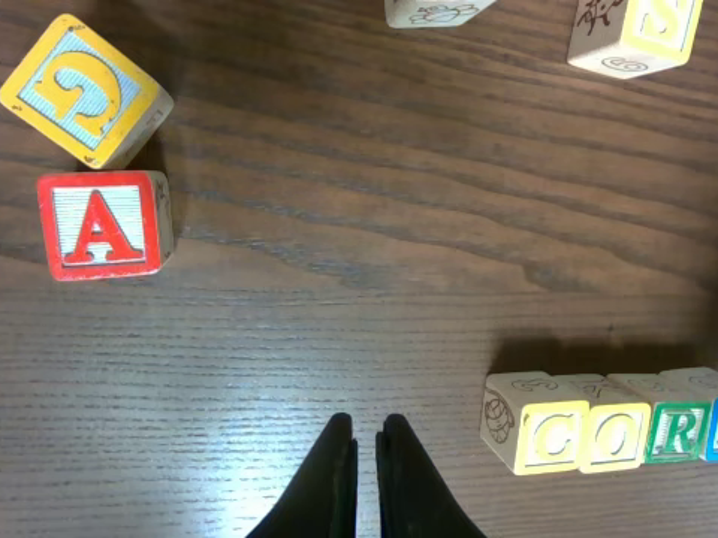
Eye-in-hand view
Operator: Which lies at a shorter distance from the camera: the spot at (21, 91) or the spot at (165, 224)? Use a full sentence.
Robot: Between the spot at (21, 91) and the spot at (165, 224), the one that comes first in depth is the spot at (21, 91).
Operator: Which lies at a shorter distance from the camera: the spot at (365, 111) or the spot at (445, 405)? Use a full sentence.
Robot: Between the spot at (365, 111) and the spot at (445, 405), the one that comes first in depth is the spot at (365, 111).
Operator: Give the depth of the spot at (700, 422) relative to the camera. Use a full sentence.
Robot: The spot at (700, 422) lies at roughly 20cm from the camera.
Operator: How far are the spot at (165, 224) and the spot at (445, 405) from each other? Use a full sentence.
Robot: The segment joining the spot at (165, 224) and the spot at (445, 405) has a length of 13cm.
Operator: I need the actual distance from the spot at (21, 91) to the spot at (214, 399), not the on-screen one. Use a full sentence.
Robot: Between the spot at (21, 91) and the spot at (214, 399), the distance is 12cm.
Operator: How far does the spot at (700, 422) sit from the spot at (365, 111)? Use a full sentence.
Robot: Taking depth into account, the spot at (365, 111) and the spot at (700, 422) are 19cm apart.
